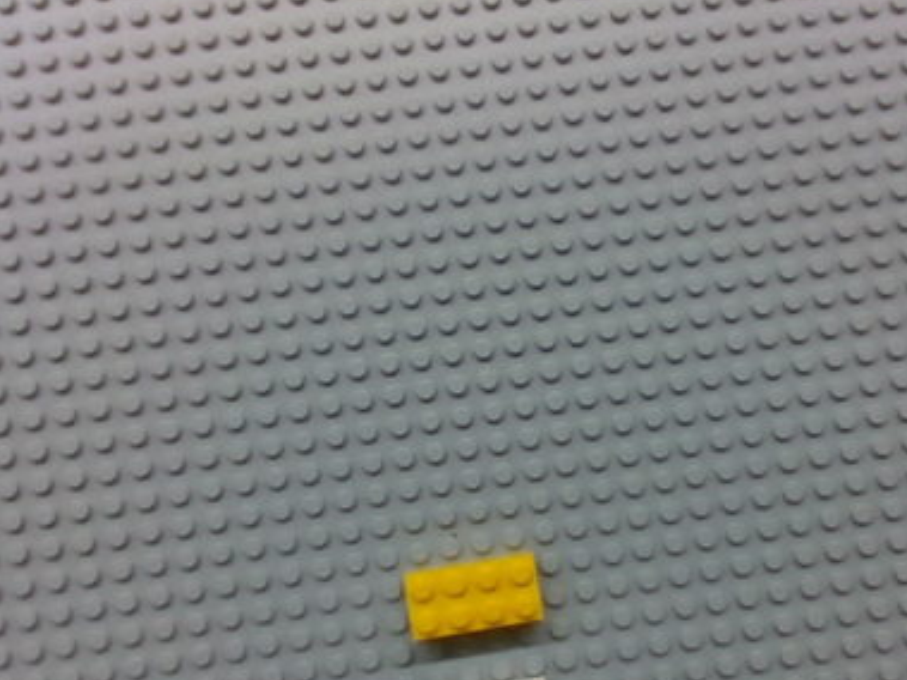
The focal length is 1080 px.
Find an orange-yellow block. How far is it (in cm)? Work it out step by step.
Pixel: (472, 597)
Endpoints: (410, 607), (538, 586)
Apparent size = √((538 - 410)² + (607 - 586)²) = 130 px
Physical size ≈ 3.1 cm
Distance from the camera = focal length × physical size / apparent size = 1080 × 3.1 / 130 = 25.8 cm
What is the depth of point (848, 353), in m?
0.277
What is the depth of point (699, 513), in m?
0.272
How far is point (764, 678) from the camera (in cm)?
27.2
